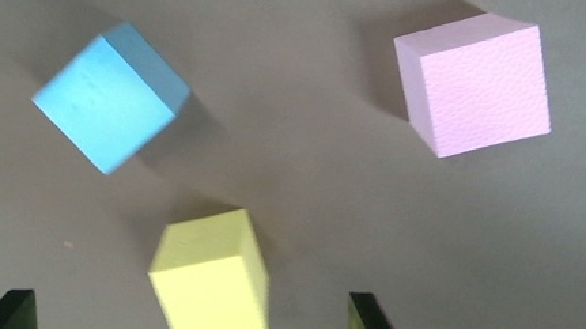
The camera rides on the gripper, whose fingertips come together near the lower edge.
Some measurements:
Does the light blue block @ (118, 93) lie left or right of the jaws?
left
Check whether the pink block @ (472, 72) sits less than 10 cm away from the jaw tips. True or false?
false
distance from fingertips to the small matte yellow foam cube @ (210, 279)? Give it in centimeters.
around 17.1 cm
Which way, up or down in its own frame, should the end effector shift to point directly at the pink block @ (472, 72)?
up
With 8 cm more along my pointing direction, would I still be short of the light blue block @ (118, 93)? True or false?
true
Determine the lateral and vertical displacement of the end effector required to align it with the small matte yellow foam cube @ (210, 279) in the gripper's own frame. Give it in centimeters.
0.1 cm to the right; 5.1 cm down
